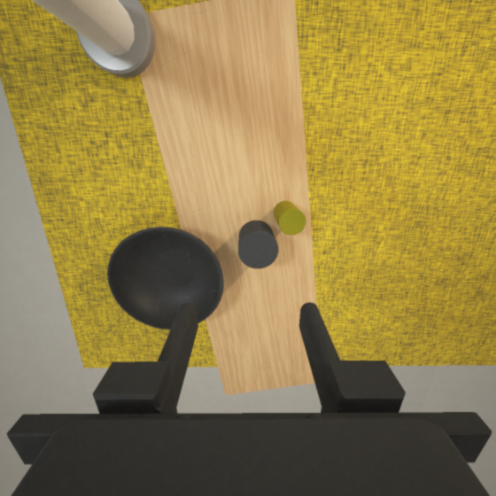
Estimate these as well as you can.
the cylinder located at [257, 244] offset from gripper (L/R): right by 1.3 centimeters
pixel [63, 78] side relative to gripper (left/right): left
TCP lateral offset to the bowl located at [164, 275]: left by 14.7 centimeters
the cylinder located at [289, 218] lateral side relative to the gripper: right
pixel [63, 78] vertical offset from gripper line, tool frame: up by 16.0 centimeters
pixel [381, 257] lateral side relative to the gripper: right
the cylinder located at [257, 244] forward distance from tips along the approach axis: 22.7 centimeters
hand lateral shift for pixel [55, 243]: left by 32.1 centimeters
